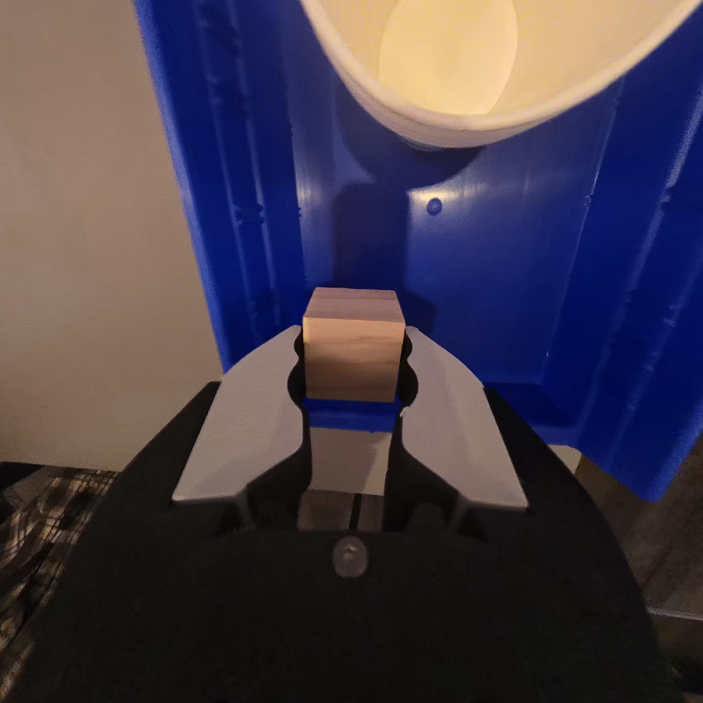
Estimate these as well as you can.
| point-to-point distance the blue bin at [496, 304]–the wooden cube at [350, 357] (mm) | 148 |
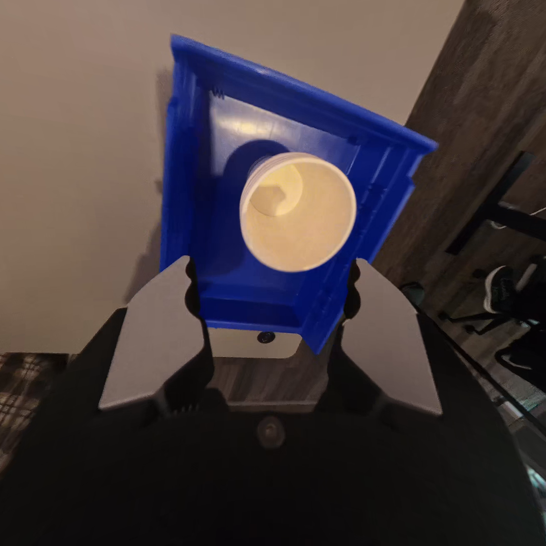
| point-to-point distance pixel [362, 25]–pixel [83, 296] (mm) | 464 |
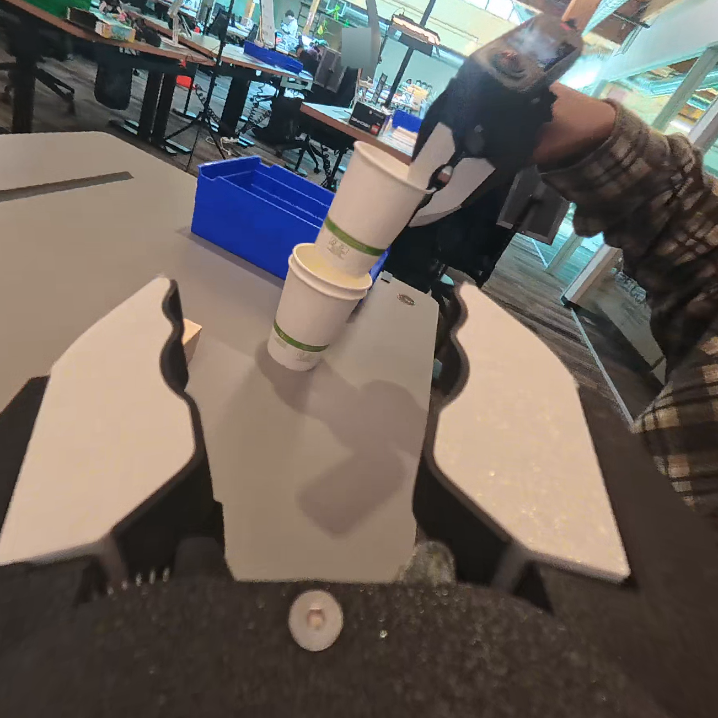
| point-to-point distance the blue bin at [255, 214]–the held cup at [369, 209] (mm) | 271 |
